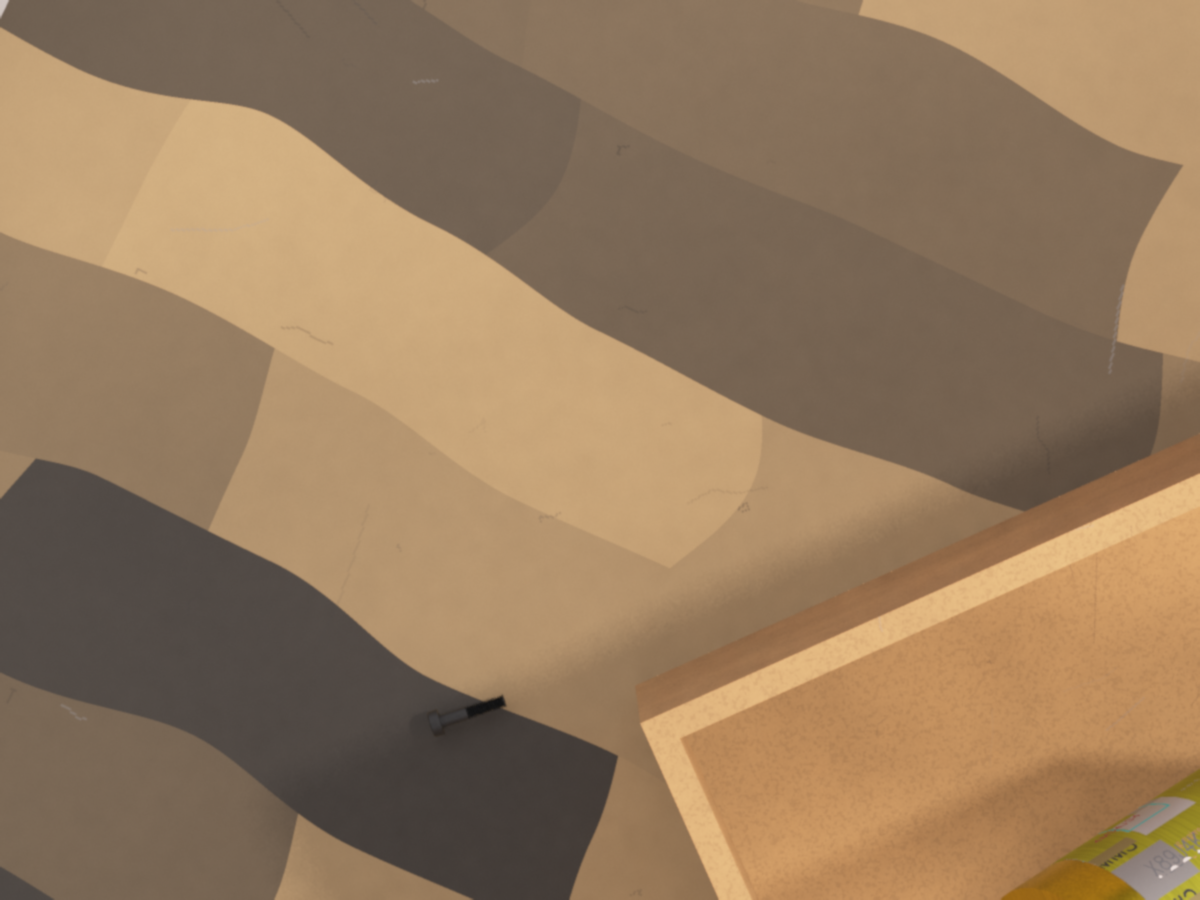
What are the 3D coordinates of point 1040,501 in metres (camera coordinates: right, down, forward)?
(0.126, 0.015, 0.911)

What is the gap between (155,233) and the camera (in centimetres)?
91.1

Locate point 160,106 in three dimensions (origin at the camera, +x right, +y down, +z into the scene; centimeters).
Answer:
(-12.6, -9.8, 91.1)

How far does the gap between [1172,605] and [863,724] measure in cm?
9.4

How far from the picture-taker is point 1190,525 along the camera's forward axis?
908 mm

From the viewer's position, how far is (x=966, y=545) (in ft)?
2.903

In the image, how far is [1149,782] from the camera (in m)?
0.908

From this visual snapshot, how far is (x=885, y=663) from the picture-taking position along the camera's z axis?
908 mm

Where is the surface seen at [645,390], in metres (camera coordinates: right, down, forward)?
(0.013, -0.017, 0.911)

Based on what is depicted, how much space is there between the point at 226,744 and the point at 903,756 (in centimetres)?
19.4

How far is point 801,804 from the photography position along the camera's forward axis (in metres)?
0.908

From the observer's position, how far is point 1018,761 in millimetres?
908

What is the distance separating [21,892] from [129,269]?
181 mm

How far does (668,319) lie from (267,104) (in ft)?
0.427

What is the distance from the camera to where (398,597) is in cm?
91.1

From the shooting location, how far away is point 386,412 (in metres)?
0.911

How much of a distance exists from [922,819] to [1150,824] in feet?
0.378

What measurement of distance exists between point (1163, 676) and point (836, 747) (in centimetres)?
9.5
